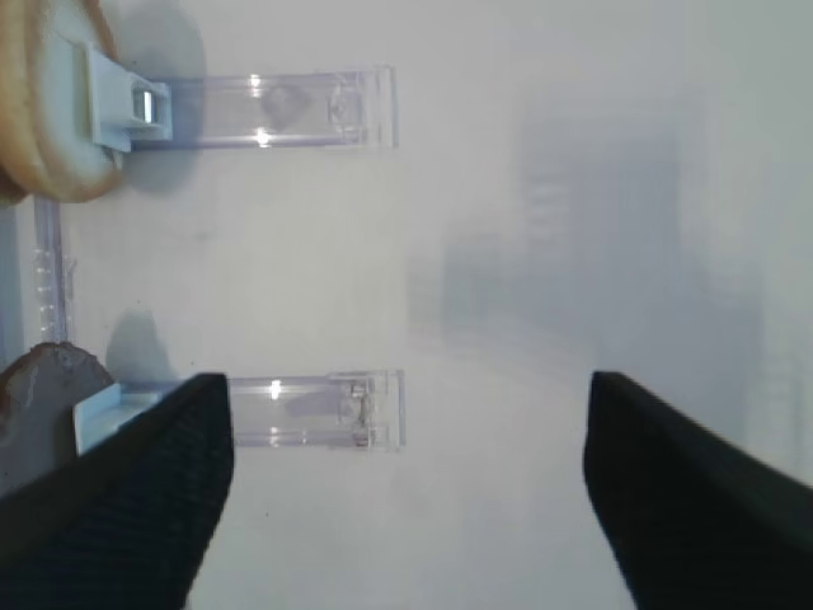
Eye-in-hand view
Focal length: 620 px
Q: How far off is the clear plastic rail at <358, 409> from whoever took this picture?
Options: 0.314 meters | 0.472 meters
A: 0.314 meters
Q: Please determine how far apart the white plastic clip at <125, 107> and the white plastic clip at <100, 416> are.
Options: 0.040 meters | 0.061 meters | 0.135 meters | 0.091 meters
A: 0.135 meters
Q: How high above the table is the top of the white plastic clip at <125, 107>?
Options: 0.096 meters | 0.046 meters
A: 0.046 meters
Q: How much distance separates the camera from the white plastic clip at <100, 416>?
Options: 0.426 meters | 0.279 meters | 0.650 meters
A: 0.279 meters
